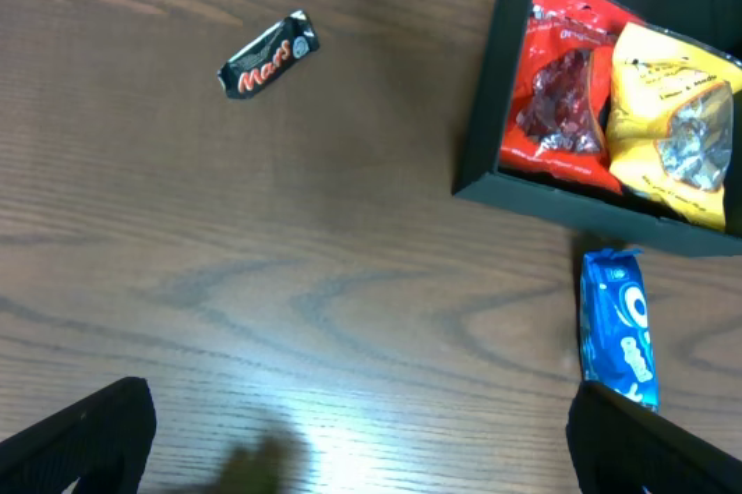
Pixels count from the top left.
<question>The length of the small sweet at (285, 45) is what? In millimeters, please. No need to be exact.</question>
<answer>around 82 mm</answer>
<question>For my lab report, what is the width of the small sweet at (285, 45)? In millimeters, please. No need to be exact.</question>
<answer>around 31 mm</answer>
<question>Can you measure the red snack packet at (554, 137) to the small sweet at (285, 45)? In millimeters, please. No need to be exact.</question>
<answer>around 208 mm</answer>
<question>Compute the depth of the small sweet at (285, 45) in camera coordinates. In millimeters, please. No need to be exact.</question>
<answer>around 335 mm</answer>
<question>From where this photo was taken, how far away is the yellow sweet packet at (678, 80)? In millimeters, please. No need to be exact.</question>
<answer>around 327 mm</answer>
